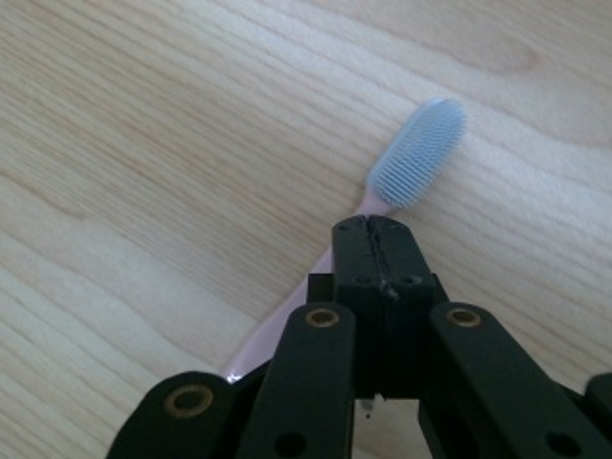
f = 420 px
Prompt: What is the depth value of the surface at column 507, row 104?
Response: 3.9 inches.

Prompt: From this vantage point, how far off is the surface at column 318, row 285?
Response: 3.3 inches.

Prompt: The surface at column 75, row 419 is how far from the camera?
Response: 5.2 inches.

